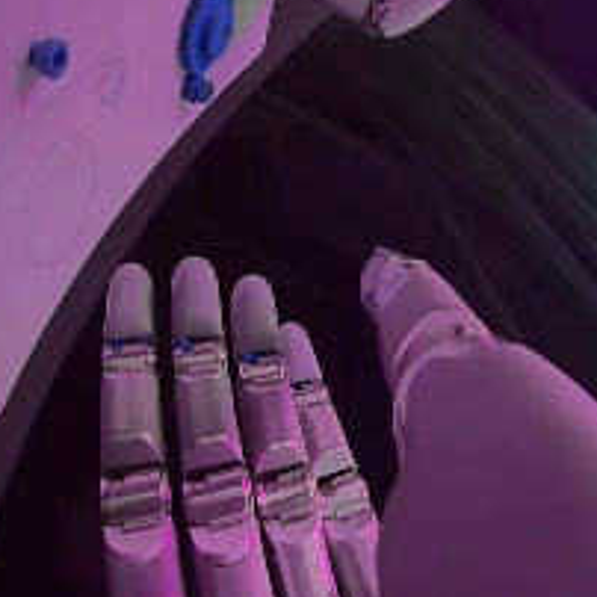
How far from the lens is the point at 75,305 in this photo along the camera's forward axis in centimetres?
29.4

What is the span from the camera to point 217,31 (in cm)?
29.3

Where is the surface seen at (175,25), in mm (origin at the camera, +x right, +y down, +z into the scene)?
(-93, -154, 265)

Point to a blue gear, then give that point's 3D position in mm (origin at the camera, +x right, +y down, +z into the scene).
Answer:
[202,22], at (-78, -162, 279)

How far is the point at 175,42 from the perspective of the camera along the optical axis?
0.276m

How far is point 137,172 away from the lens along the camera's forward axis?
12.04 inches

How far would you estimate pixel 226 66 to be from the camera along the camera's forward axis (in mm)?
384

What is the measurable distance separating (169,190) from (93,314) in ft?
0.443

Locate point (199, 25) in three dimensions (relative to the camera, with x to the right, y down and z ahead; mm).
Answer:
(-80, -160, 278)

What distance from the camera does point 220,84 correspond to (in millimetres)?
390

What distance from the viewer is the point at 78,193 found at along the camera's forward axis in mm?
239

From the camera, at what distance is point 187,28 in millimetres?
275
